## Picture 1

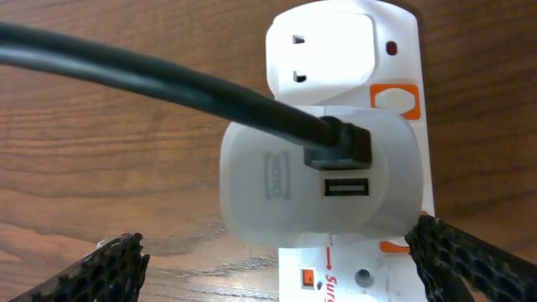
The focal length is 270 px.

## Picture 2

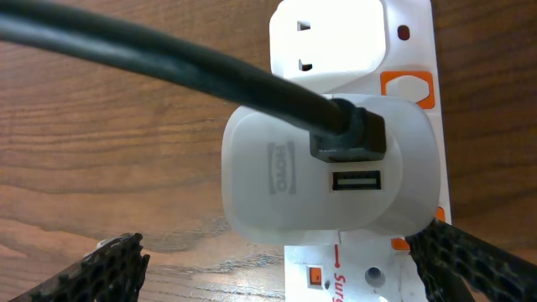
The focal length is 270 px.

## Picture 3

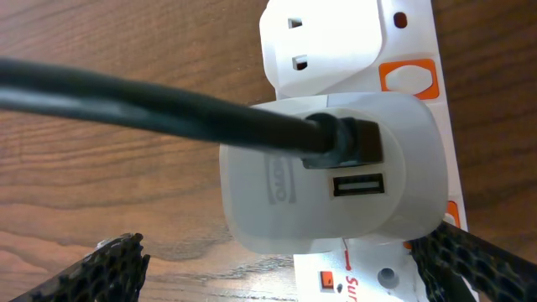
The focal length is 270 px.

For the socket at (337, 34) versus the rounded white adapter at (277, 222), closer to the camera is the rounded white adapter.
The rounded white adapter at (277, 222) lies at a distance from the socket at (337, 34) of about 76 millimeters.
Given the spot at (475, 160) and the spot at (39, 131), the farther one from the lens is the spot at (39, 131).
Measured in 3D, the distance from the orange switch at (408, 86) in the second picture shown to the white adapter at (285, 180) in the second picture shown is 66 millimeters.
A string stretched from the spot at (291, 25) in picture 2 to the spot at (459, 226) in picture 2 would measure 116 millimeters.
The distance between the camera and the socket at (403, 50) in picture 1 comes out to 118 millimeters.
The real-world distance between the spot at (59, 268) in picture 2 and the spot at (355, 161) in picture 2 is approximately 213 millimeters.
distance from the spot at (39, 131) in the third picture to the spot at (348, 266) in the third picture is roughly 241 millimeters
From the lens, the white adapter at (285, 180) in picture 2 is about 83 millimeters away.
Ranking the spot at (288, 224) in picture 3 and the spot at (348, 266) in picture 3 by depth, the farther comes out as the spot at (348, 266) in picture 3.
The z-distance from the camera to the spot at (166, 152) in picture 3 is 169 millimeters.
